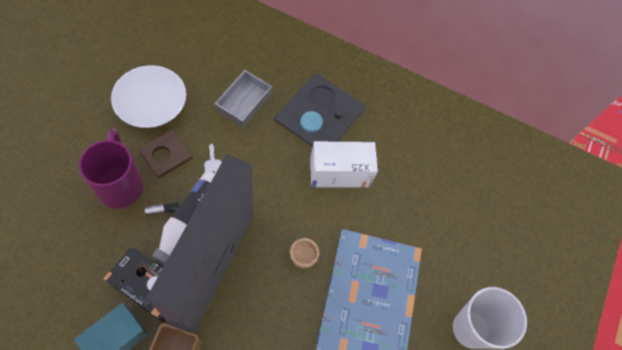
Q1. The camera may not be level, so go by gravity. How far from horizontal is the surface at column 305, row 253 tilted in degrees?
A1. 0

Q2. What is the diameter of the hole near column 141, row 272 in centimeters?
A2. 1.5

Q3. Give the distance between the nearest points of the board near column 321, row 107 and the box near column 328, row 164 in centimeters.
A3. 0.6

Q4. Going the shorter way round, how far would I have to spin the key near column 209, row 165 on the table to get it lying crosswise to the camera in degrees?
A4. 82

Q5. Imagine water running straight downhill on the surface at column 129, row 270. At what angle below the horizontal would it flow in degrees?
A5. 0

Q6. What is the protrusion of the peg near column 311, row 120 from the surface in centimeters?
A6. 0.8

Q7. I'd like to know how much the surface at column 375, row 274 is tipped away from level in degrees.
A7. 0

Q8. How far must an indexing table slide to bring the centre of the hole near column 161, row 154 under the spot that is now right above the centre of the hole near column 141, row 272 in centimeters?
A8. 20.2

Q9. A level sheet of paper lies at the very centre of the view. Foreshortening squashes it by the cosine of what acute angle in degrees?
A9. 25

